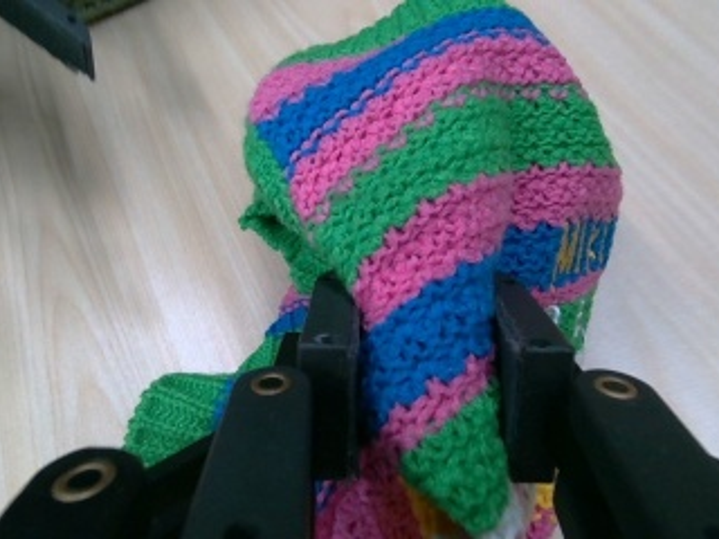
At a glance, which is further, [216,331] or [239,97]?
[239,97]

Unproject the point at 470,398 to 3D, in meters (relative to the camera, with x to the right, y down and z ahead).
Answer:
(0.017, 0.020, 0.075)

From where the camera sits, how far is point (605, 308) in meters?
0.170

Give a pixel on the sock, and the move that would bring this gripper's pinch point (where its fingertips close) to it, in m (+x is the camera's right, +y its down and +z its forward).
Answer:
(441, 214), offset (0.003, -0.016, -0.031)

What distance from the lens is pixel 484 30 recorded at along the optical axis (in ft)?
0.298

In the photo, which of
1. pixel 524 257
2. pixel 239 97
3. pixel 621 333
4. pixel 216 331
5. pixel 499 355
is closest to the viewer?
pixel 499 355

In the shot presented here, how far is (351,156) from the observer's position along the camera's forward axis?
8.7 cm

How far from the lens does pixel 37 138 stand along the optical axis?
0.252 meters

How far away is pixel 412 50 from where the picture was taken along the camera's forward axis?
0.090m

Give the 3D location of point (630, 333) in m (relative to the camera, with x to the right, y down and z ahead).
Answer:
(0.093, 0.022, 0.165)

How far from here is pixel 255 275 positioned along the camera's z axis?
0.198m

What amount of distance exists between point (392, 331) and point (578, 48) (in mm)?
201

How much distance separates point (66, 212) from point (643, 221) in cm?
24.8

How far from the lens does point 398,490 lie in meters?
0.081

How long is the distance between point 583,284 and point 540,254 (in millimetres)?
19

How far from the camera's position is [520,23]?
0.094 m

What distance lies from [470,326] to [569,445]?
22 millimetres

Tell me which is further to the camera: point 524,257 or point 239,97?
point 239,97
